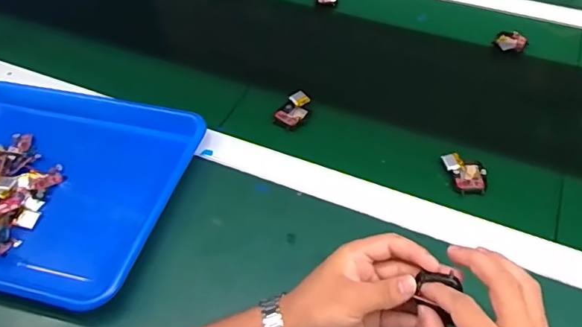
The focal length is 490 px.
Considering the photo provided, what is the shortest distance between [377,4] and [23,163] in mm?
538

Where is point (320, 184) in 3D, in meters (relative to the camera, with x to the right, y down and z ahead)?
(0.036, 0.023, 0.582)

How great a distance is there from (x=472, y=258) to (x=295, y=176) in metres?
0.267

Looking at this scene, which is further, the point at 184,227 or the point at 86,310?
the point at 184,227

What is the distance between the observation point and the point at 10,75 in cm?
71.7

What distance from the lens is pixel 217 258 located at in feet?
1.704

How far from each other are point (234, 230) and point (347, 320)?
18.5cm

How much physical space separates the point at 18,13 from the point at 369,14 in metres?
1.216

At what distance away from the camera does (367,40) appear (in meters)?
0.795

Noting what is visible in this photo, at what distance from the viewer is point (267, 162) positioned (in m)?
0.601

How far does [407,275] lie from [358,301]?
45mm

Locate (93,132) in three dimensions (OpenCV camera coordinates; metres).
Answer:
(-0.237, -0.040, 0.620)

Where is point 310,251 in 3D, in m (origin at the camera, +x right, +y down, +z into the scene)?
(0.022, 0.089, 0.515)

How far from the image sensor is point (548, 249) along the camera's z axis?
0.496 metres

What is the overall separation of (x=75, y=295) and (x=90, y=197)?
12.1cm

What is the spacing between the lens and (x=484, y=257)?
0.359 meters

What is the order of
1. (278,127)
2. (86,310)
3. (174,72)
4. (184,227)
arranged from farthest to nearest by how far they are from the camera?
1. (174,72)
2. (278,127)
3. (184,227)
4. (86,310)

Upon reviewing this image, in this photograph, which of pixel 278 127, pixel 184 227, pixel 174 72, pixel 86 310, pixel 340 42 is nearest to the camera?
pixel 86 310

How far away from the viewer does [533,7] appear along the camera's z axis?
28.34 inches

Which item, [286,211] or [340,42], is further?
[340,42]

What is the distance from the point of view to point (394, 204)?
1.845ft

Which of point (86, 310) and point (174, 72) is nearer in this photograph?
point (86, 310)

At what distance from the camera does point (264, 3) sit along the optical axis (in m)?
1.389
